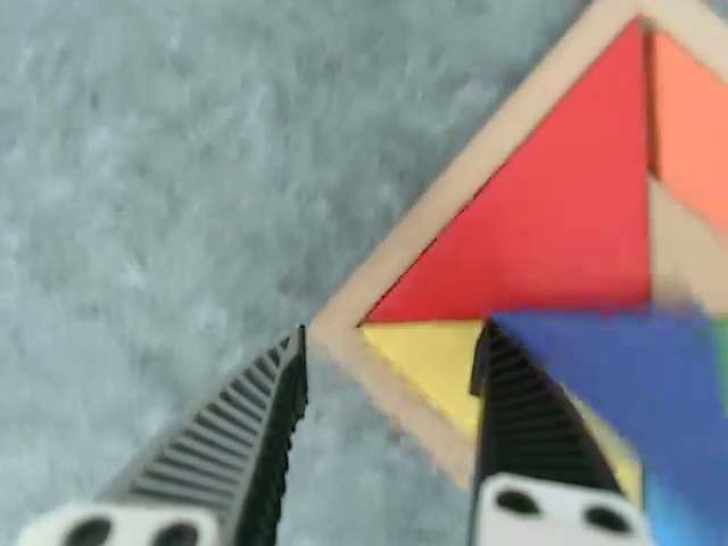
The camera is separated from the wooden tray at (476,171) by 5.1 in.
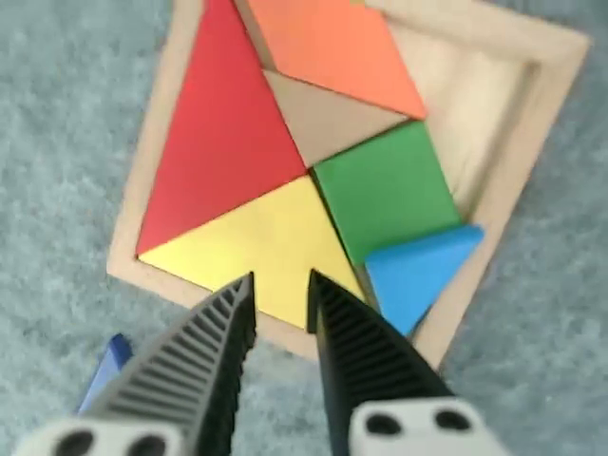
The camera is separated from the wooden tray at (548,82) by 4.7 in.
